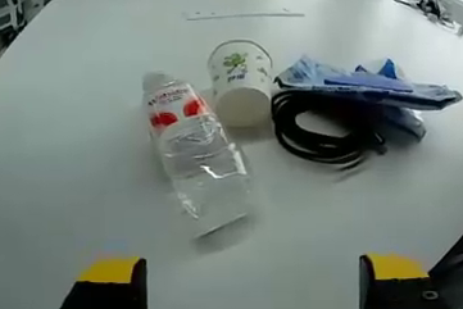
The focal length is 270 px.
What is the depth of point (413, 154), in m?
0.28
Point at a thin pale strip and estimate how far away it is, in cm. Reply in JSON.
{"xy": [244, 14], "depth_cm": 57.1}
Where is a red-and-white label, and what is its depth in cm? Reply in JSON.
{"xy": [176, 108], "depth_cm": 20.3}
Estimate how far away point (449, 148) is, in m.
0.30
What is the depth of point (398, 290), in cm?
7.5
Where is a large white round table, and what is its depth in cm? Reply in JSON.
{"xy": [91, 54], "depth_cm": 38.1}
